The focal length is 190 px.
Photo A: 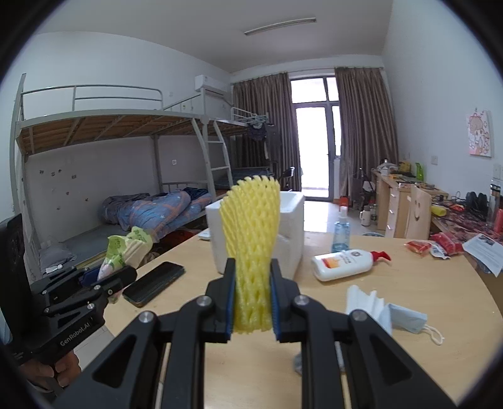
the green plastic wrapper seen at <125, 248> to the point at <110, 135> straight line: 2.32 m
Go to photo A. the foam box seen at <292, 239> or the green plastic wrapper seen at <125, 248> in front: the green plastic wrapper
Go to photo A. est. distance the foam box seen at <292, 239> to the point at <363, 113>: 3.65 m
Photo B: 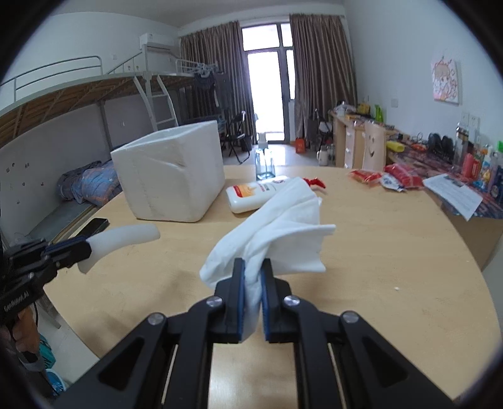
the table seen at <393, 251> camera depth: 0.23 m
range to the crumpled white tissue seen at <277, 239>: 0.12 m
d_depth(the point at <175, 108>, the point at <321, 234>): 3.12 m
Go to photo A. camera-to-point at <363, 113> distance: 2.75 m
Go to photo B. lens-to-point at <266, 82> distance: 3.07 m
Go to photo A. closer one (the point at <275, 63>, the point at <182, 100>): the point at <182, 100>
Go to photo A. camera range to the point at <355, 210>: 3.06 m
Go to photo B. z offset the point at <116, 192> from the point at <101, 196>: 0.18 m
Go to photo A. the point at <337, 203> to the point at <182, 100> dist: 3.24 m
